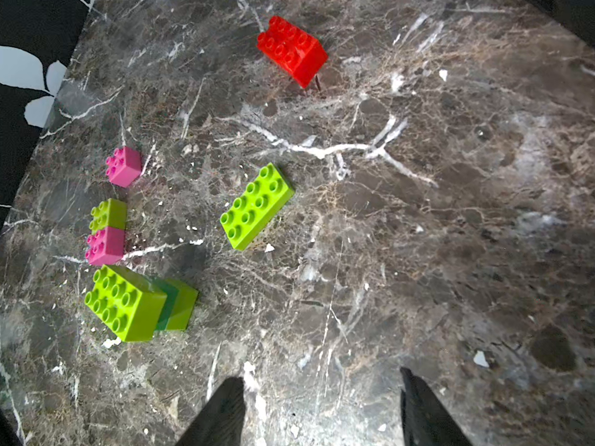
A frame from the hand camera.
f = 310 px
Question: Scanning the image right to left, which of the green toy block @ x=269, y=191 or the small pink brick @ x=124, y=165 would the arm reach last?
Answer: the small pink brick

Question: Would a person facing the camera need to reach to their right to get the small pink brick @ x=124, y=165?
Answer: yes

